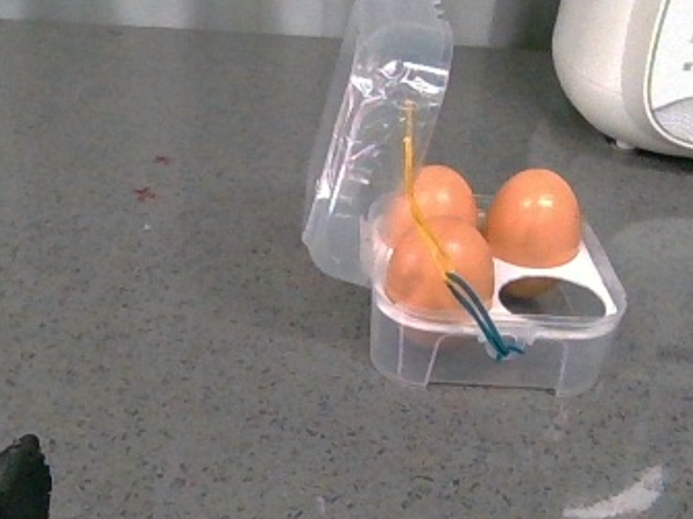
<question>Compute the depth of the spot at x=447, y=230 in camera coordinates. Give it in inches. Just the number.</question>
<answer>12.8</answer>
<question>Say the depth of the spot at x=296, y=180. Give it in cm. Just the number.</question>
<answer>49.1</answer>
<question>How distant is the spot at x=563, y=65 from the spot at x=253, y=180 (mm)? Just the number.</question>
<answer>239</answer>
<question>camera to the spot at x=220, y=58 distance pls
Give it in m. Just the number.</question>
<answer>0.695</answer>
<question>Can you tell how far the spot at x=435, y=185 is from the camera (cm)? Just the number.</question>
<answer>35.5</answer>
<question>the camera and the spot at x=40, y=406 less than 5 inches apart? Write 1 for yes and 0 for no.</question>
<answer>0</answer>
